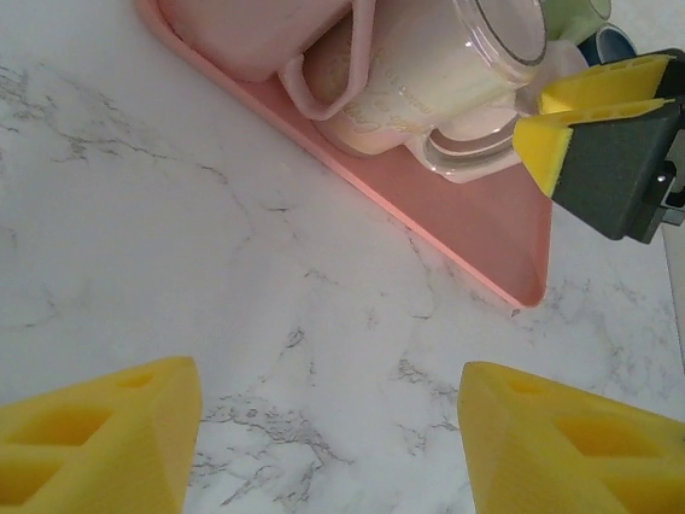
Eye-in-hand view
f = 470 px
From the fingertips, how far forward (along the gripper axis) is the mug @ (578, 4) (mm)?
316
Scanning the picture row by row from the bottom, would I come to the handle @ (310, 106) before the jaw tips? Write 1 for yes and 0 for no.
0
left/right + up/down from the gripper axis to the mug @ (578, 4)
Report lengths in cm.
17.8 right / 5.2 up
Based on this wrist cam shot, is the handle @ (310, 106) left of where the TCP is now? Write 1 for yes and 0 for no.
1
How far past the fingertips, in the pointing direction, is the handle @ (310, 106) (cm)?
19.6
